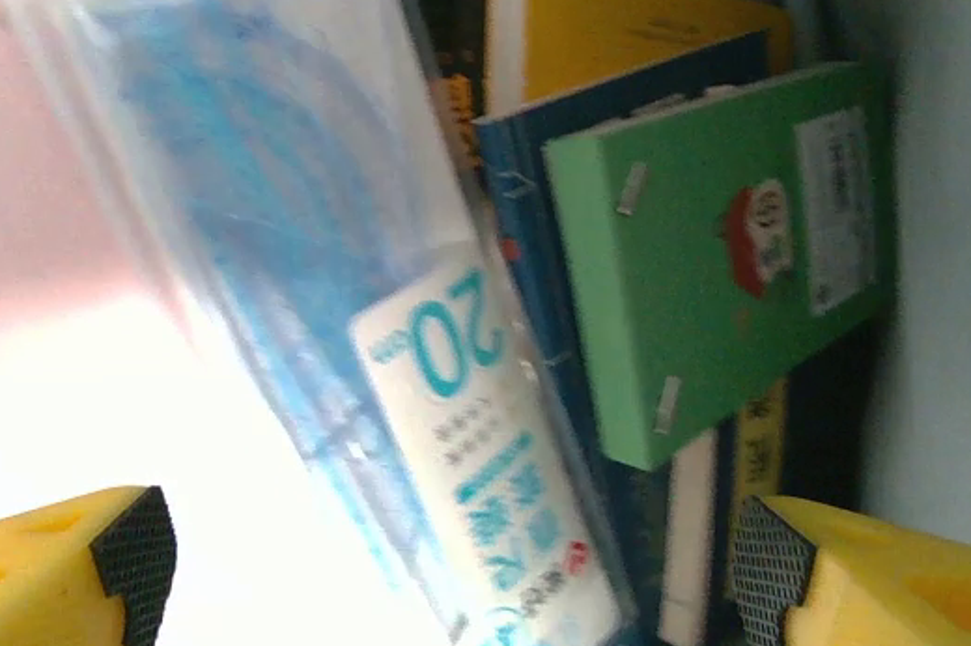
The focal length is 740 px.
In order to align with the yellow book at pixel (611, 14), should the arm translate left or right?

right

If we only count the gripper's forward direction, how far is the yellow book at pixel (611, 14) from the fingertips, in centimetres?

15.0 cm

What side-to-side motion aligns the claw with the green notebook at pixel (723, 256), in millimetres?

right: 76 mm

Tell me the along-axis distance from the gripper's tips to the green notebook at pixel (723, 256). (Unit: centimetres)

11.7 cm

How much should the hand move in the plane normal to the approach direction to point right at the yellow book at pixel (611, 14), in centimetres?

right: 4.5 cm; up: 4.4 cm

